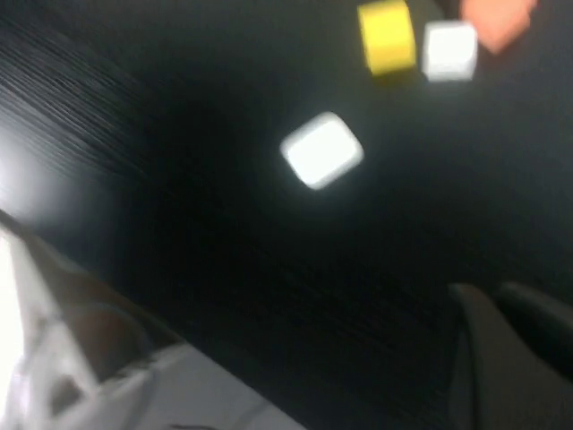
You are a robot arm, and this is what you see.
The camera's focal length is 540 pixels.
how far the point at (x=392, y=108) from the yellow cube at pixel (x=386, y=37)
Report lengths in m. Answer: About 0.05 metres.
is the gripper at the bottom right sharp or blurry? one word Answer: Blurry
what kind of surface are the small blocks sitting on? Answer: a dark, nearly black surface
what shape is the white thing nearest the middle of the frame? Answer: a small cube
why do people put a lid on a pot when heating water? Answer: A lid traps heat and steam, so the water boils faster.
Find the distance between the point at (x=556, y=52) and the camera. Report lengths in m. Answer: About 0.41 metres.
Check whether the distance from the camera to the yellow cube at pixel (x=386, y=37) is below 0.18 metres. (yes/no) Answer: No.
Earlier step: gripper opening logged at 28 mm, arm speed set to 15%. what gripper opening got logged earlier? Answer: 28 mm
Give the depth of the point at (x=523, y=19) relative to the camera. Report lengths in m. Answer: About 0.41 metres.
